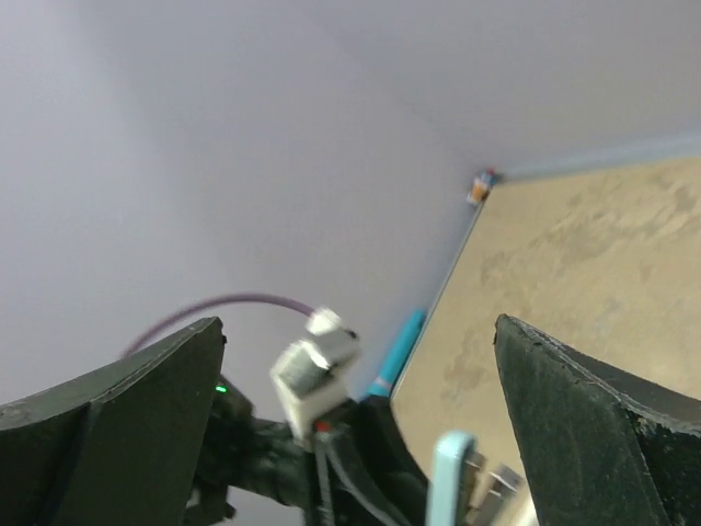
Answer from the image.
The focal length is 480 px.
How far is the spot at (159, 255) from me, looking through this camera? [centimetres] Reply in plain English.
The spot at (159, 255) appears at a camera distance of 75.7cm.
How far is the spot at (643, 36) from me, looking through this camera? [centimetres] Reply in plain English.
The spot at (643, 36) appears at a camera distance of 59.0cm.
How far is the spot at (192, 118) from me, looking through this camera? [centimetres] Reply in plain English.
The spot at (192, 118) appears at a camera distance of 77.6cm.
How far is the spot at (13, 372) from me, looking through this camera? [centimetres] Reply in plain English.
The spot at (13, 372) appears at a camera distance of 66.7cm.
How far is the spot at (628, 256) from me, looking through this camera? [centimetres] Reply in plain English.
The spot at (628, 256) appears at a camera distance of 66.9cm.
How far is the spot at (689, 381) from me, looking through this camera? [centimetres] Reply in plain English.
The spot at (689, 381) appears at a camera distance of 52.3cm.
